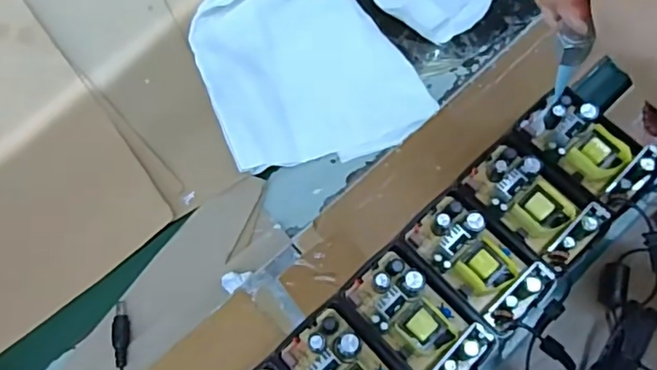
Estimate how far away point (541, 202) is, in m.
0.319
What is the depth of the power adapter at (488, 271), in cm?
32.1
